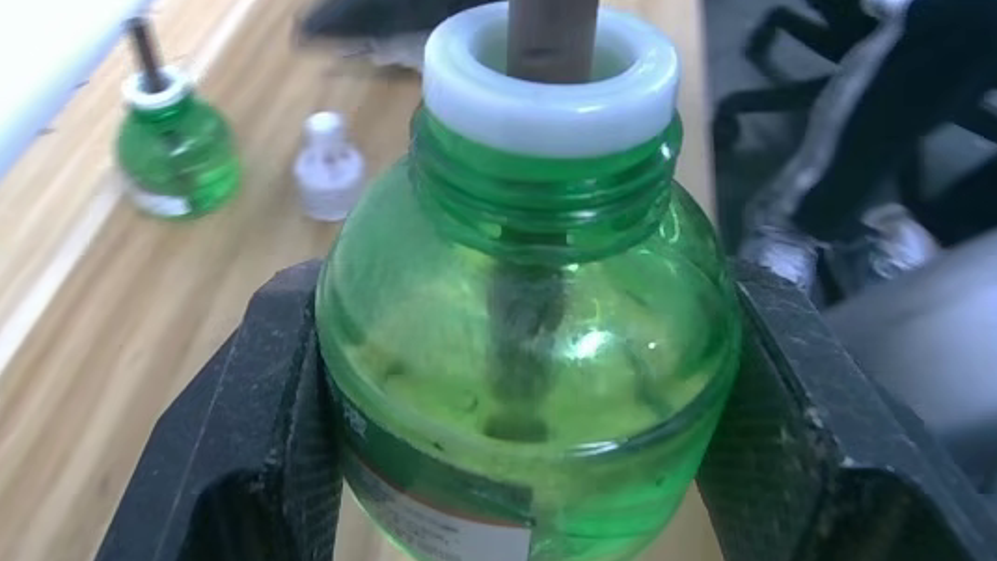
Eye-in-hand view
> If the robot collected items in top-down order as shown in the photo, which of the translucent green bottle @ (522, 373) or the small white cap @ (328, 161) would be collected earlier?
the small white cap
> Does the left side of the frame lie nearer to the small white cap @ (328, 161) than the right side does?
yes
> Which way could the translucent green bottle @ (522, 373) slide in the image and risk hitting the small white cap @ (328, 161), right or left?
left
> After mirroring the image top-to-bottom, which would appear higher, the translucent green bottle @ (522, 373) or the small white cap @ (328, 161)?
the translucent green bottle
